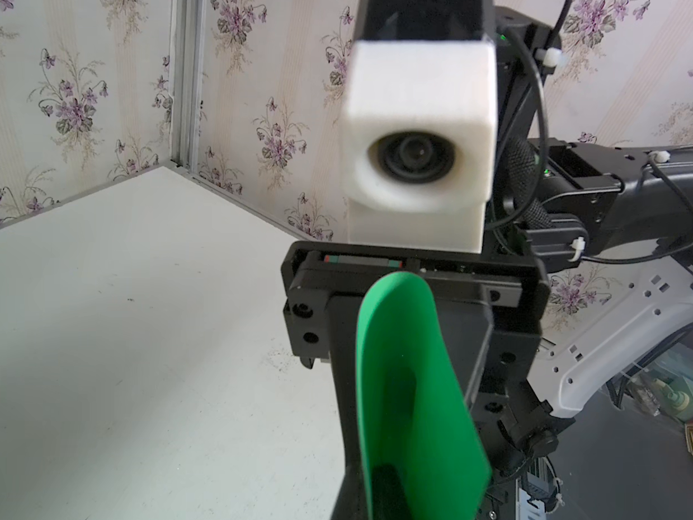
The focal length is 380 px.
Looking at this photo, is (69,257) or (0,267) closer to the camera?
(0,267)

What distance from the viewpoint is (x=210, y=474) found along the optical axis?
41.3cm

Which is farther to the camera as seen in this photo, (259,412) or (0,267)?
(0,267)

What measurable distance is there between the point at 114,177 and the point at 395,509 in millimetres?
859

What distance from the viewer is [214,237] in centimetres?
69.9

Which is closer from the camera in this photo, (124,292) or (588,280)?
(124,292)

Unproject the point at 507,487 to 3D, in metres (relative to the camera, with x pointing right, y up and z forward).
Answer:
(0.212, -0.279, 0.469)

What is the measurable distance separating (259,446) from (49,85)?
0.577 m

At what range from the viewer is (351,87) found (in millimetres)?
77

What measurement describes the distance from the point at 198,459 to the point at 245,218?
44.5 cm

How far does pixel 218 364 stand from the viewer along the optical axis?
1.679 feet

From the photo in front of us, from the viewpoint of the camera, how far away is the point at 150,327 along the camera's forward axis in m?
0.525

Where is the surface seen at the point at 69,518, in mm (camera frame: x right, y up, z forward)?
(-248, -219, 356)

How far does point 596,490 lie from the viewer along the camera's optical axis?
52.9 cm

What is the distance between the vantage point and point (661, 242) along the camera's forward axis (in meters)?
0.279

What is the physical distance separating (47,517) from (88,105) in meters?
0.574

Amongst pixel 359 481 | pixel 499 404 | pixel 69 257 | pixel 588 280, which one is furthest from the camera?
pixel 588 280

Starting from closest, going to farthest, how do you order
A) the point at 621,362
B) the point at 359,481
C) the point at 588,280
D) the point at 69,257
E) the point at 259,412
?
the point at 359,481
the point at 621,362
the point at 259,412
the point at 69,257
the point at 588,280

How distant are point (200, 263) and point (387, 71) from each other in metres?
0.615

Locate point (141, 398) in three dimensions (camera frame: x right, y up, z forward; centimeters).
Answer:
(-23.4, -15.0, 45.2)

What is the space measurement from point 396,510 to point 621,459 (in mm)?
733

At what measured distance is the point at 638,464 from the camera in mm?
590

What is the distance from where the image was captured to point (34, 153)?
616mm
